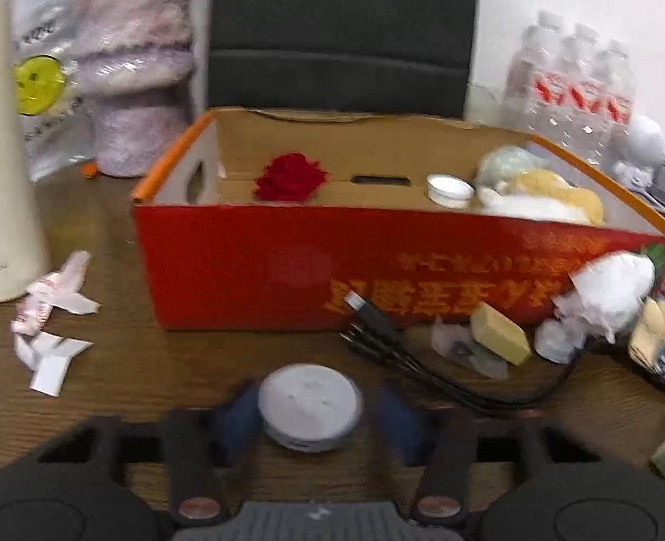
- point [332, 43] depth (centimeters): 34
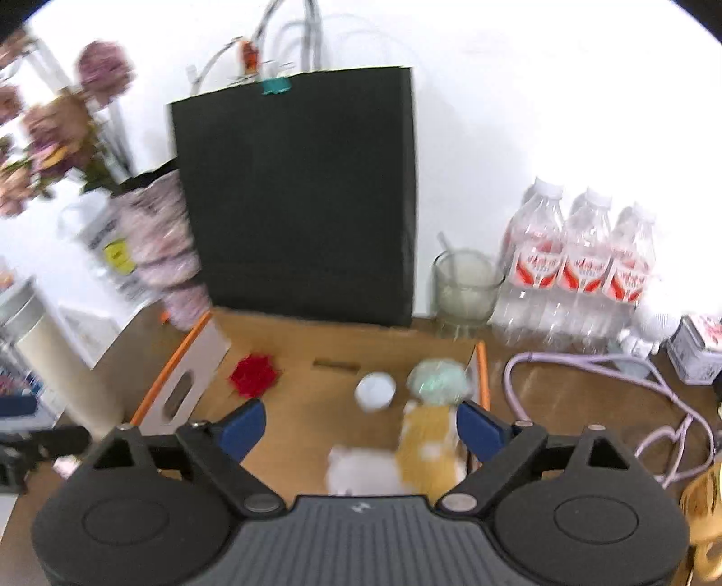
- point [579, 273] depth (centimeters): 33
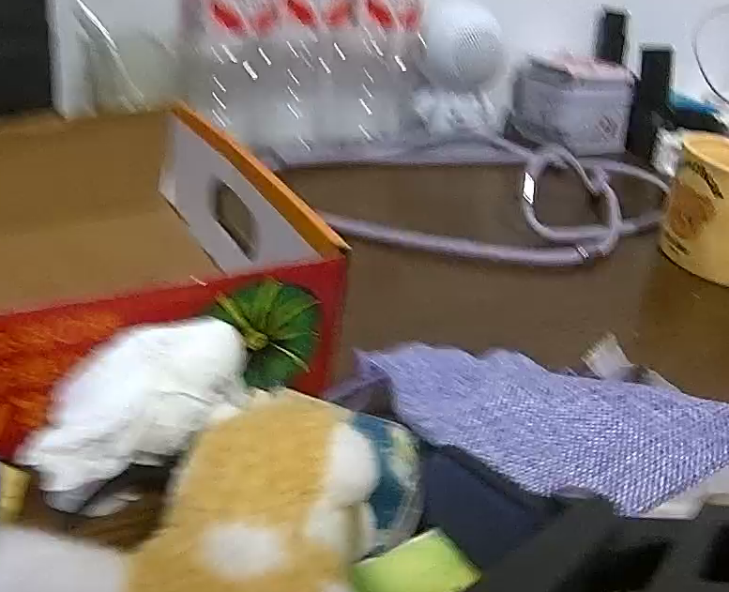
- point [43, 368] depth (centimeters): 22
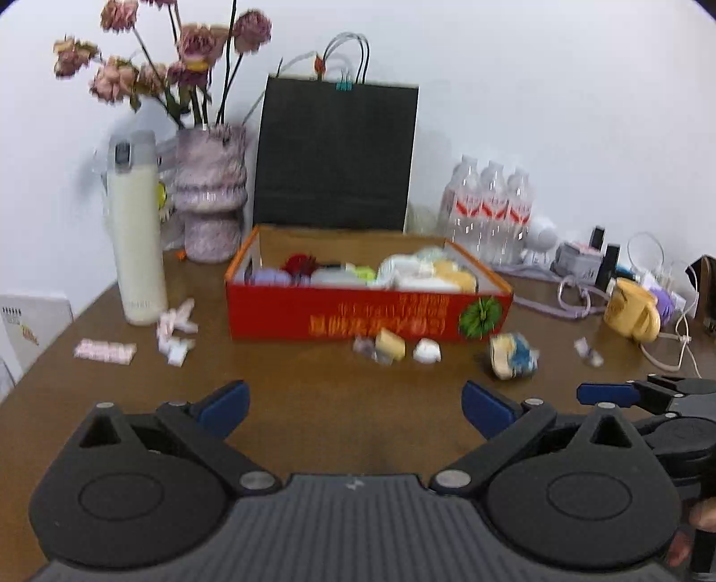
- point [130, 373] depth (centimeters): 28
